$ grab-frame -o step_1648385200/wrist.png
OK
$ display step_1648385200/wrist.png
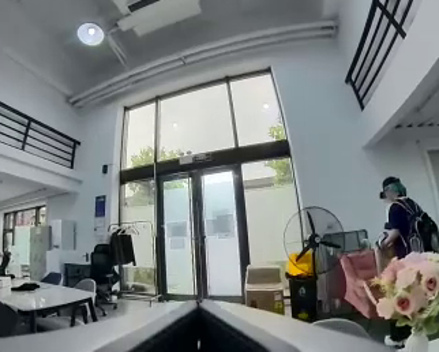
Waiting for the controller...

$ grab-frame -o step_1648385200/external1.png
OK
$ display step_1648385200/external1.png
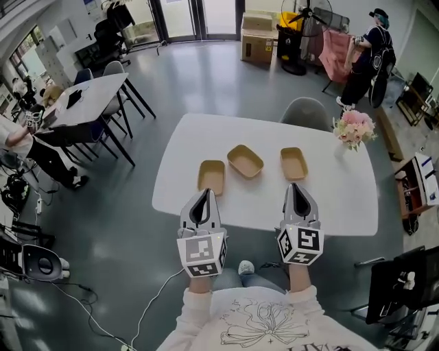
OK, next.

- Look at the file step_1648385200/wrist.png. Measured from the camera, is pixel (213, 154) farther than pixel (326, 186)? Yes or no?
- yes
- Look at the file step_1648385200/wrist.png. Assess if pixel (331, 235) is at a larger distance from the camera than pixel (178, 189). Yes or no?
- no
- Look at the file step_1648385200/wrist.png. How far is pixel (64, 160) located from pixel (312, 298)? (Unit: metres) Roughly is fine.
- about 5.5 metres
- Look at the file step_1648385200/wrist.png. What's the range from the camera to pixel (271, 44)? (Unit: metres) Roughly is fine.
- about 3.8 metres
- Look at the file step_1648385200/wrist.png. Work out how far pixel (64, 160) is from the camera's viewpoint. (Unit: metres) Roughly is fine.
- about 4.0 metres
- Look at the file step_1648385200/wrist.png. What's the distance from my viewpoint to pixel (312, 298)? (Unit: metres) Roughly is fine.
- about 2.3 metres
